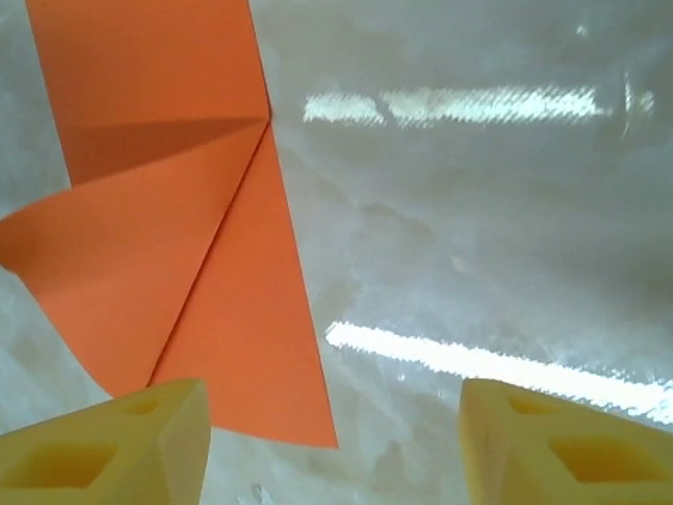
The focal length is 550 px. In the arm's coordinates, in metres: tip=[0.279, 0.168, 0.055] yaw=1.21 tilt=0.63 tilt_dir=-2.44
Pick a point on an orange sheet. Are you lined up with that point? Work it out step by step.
Orange sheet: pixel (160, 266)
Going straight down, the gripper lands at: (438, 318)
Gap right in the picture: about -0.096 m
Gap up in the picture: about -0.002 m
Picture right, in the arm's axes = (cos(yaw), sin(yaw)) = (cos(1.21), sin(1.21)) = (0.353, 0.936)
Picture up, in the arm's axes = (-sin(yaw), cos(yaw)) = (-0.936, 0.353)
Move = gap right * picture right + gap up * picture up = -0.096 * (0.353, 0.936) + (-0.002) * (-0.936, 0.353) = (-0.032, -0.091) m
Target = tip + move = (0.279, 0.168) + (-0.032, -0.091) = (0.247, 0.077) m
Length of the move = sqrt((-0.032)^2 + (-0.091)^2) = 0.096 m
Lined up (within 0.02 m)? 0.096 >= 0.02, so no
